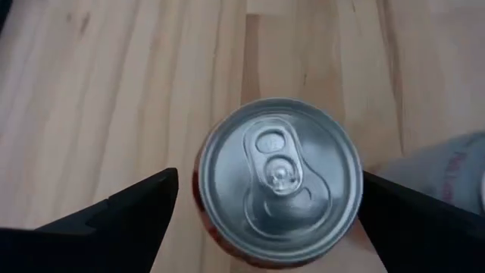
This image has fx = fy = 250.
1. fingers to the grey can at (276, 178) how far
a) 1.8 inches
b) 1.1 inches
b
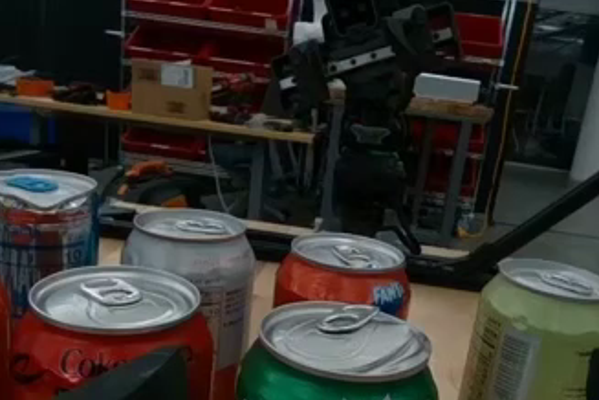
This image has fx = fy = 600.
2. fingers to the red aluminium can at (339, 268) how far
a) 16.6 inches
b) 27.2 inches
c) 10.2 inches
d) 6.2 inches
d
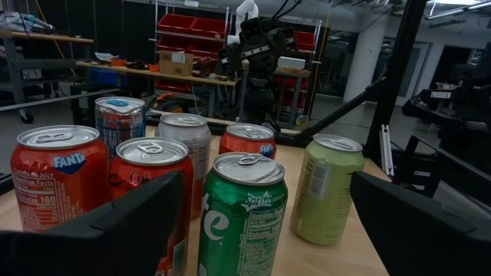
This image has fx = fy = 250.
3. fingers to the silver can at (182, 126) how far
a) 0.9 inches
b) 7.4 inches
c) 3.7 inches
d) 1.8 inches
b
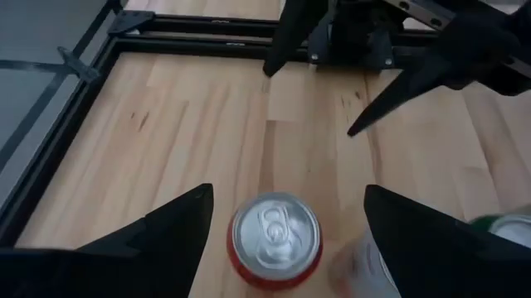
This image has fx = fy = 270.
4. fingers to the red can at (274, 233) how far
a) 2.7 inches
b) 5.3 inches
a
